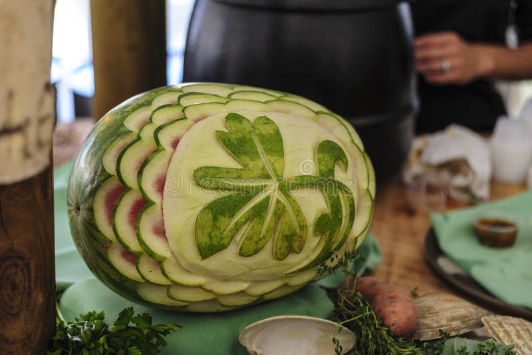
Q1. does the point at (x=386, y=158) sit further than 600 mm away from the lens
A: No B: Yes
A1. B

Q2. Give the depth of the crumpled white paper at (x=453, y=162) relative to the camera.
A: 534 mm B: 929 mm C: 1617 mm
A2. C

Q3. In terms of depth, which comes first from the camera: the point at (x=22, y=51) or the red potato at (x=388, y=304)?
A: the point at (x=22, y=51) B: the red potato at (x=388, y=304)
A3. A

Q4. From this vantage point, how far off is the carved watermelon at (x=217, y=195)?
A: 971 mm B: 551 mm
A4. A

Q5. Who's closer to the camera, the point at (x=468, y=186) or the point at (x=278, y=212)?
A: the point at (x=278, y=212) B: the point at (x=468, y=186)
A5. A

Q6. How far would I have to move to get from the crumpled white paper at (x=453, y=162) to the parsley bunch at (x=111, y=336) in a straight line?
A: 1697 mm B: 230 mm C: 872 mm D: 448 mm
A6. C

